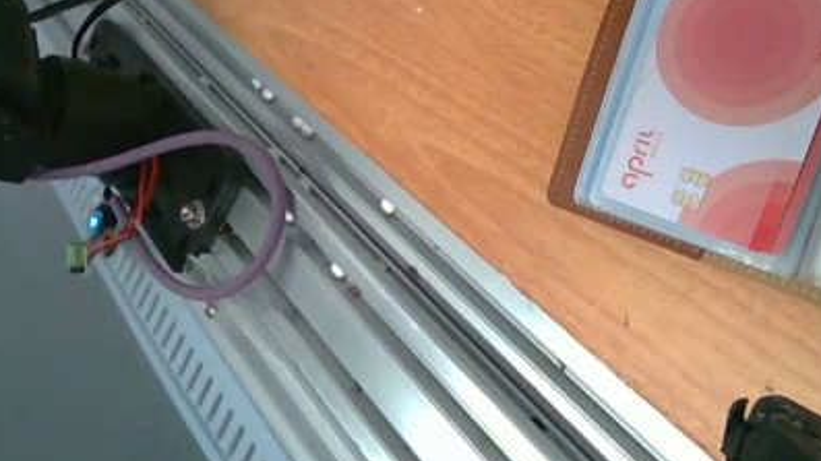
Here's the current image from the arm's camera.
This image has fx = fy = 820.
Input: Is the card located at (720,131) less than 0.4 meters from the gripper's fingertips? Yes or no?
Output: Yes
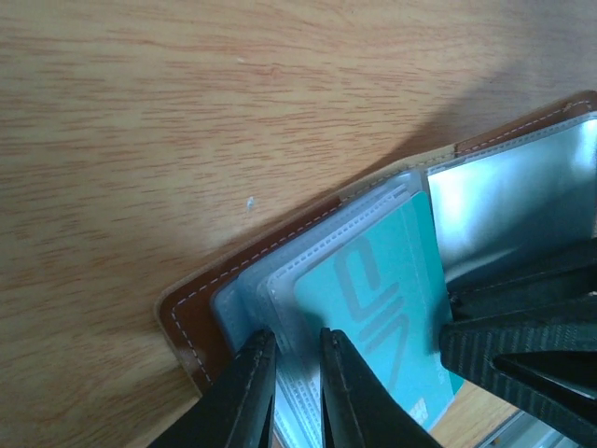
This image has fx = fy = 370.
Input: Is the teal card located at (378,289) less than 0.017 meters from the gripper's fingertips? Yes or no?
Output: No
